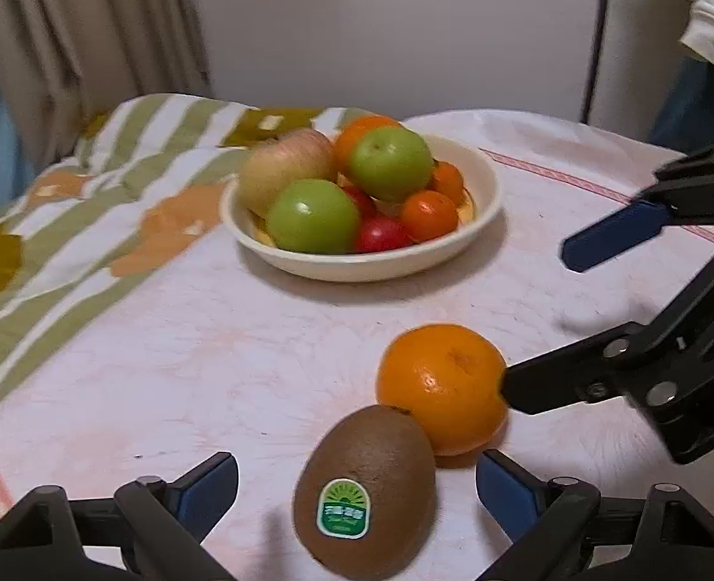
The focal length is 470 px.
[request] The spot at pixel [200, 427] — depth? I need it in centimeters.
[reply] 21.7 centimeters
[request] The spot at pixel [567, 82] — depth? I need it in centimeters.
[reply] 83.6 centimeters
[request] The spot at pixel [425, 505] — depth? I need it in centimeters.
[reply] 15.4 centimeters
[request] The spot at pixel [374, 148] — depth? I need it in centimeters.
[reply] 29.2 centimeters
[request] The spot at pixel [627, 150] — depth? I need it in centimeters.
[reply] 34.7 centimeters
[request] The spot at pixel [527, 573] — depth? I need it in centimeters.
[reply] 6.1 centimeters
